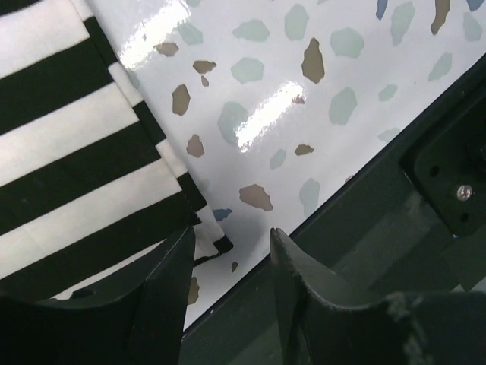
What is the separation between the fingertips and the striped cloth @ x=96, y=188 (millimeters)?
69mm
